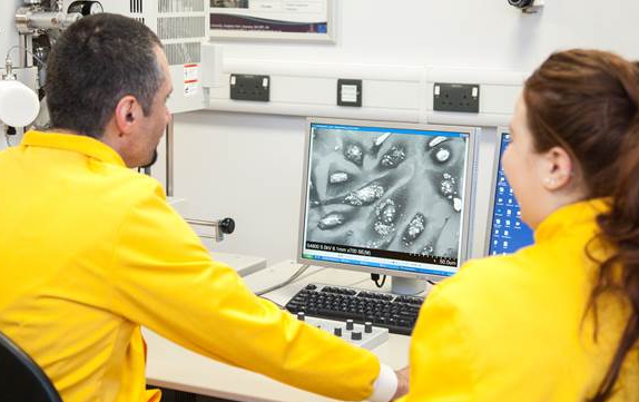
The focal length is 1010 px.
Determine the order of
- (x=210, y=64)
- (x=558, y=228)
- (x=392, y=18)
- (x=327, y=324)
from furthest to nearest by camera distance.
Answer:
(x=392, y=18)
(x=210, y=64)
(x=327, y=324)
(x=558, y=228)

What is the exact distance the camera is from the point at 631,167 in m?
1.09

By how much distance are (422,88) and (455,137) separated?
802mm

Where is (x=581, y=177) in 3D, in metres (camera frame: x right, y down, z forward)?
(0.30, -0.03, 1.18)

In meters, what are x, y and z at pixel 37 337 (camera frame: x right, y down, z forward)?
(-0.42, 0.20, 1.50)

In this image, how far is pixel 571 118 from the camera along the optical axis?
115 cm

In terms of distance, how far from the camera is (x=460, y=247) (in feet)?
7.39

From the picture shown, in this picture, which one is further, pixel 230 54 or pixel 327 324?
pixel 230 54

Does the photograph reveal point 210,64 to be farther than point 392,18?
No

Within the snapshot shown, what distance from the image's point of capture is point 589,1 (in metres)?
2.86

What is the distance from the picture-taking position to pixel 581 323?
3.66 feet

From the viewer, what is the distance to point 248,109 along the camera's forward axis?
10.8 feet

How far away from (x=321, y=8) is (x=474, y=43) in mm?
505

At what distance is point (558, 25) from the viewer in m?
2.90

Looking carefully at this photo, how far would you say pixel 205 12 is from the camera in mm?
2627

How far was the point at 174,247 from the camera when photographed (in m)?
1.54

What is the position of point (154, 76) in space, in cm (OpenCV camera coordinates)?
(-27, -21, 167)

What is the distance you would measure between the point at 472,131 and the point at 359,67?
3.09ft

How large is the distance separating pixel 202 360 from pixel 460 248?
2.08 ft

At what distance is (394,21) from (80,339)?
1.85 m

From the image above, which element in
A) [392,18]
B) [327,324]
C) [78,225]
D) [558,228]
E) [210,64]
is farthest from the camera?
[392,18]

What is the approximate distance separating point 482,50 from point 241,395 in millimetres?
1532

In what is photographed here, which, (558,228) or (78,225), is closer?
(558,228)
